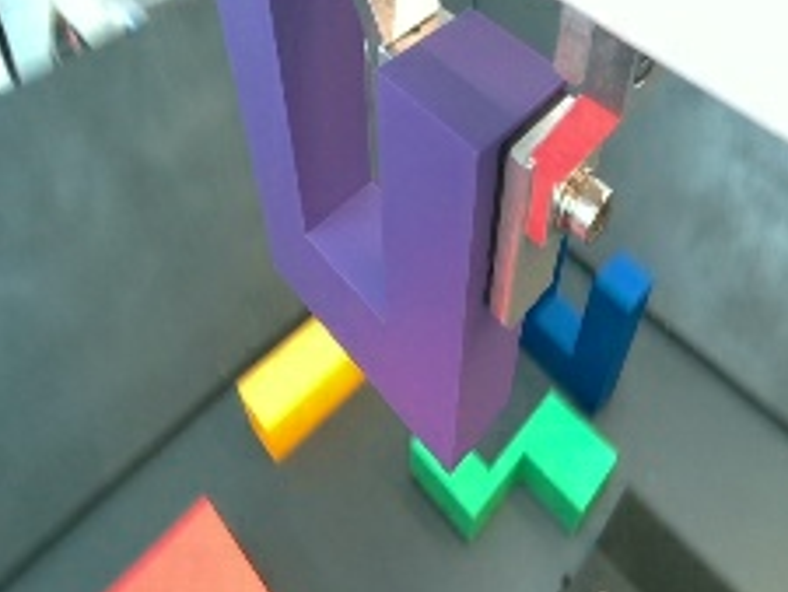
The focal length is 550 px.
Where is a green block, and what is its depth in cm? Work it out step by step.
Pixel: (558, 453)
Opposite edges: (437, 503), (609, 445)
Span in the image = √((609 - 437)² + (503 - 445)²) = 182 px
True span ≈ 12.7 cm
Distance from the camera = focal length · true span / span in the image = 550 · 12.7 / 182 = 38.4 cm
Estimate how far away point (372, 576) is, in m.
0.374
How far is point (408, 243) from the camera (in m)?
0.145
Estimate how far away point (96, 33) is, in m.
0.445
